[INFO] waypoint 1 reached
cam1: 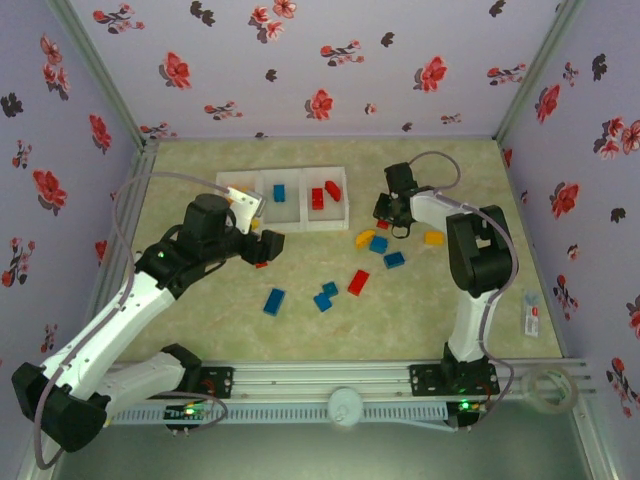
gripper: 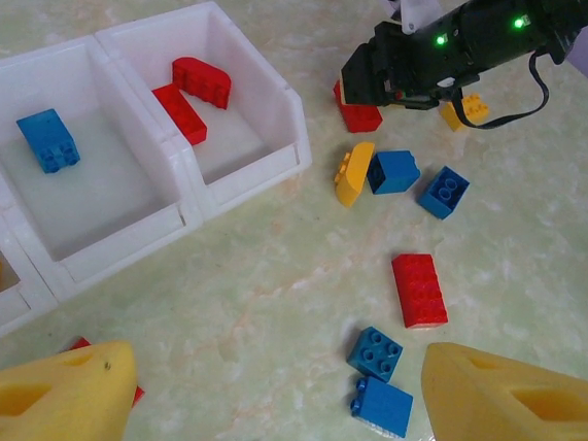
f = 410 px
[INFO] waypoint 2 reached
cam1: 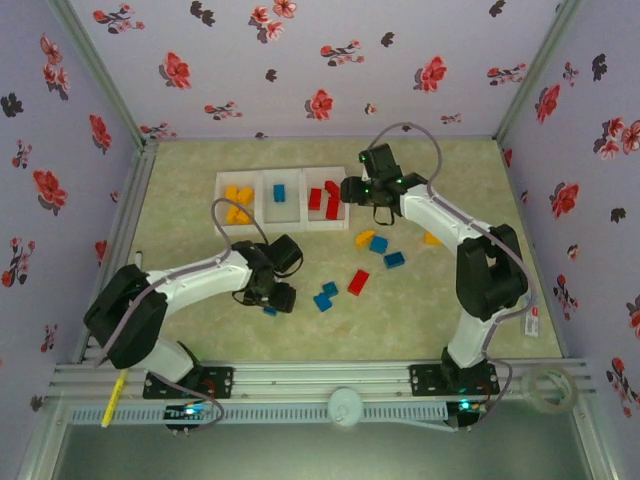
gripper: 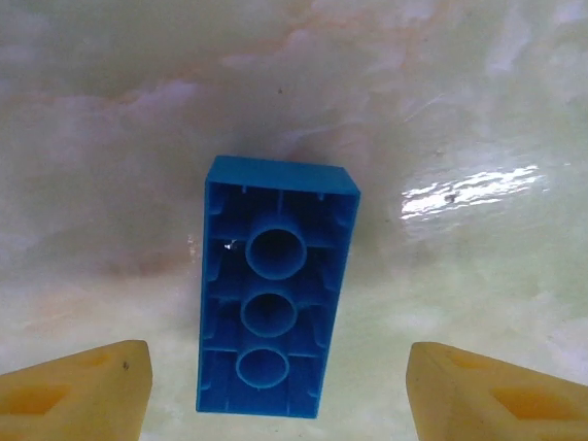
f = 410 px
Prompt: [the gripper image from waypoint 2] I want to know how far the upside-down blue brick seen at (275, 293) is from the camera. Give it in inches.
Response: I'd estimate 3.7 in.

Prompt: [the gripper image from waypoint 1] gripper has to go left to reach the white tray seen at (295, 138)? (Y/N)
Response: N.

